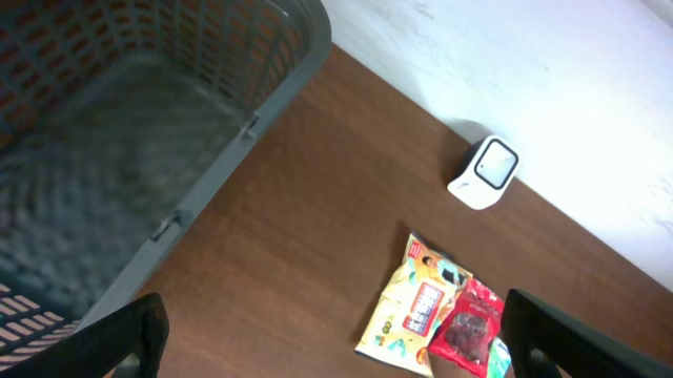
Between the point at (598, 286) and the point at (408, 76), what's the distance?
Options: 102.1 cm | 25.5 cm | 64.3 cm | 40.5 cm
64.3 cm
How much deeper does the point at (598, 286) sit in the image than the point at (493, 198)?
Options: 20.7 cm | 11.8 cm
11.8 cm
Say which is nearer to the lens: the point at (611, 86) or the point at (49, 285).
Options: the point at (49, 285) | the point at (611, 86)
the point at (49, 285)
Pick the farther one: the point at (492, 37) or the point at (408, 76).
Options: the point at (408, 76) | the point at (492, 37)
the point at (408, 76)
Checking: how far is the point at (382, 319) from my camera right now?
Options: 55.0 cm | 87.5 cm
55.0 cm
